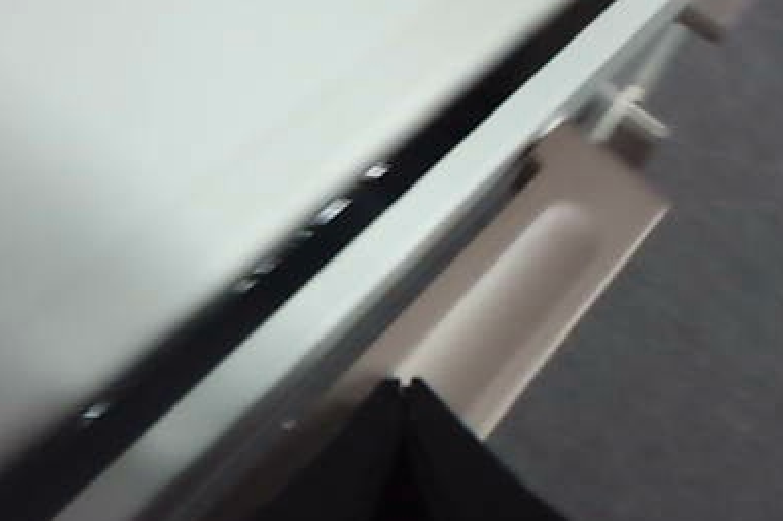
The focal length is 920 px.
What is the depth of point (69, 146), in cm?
13.2
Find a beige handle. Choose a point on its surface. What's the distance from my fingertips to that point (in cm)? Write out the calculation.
Where the fingertips would meet: pixel (407, 447), depth ~ 12.3 cm
Beige handle: pixel (487, 325), depth ~ 14.6 cm
Ahead = object depth - fingertip depth = 14.6 - 12.3 = 2.3 cm
Right of the fingertips ~ 1.3 cm
Down from the fingertips ~ -1.4 cm
Total distance = sqrt(ahead**2 + right**2 + down**2) = sqrt(2.3**2 + 1.3**2 + (-1.4)**2) = 3.0 cm
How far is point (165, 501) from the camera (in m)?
0.12
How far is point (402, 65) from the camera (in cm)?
14.9
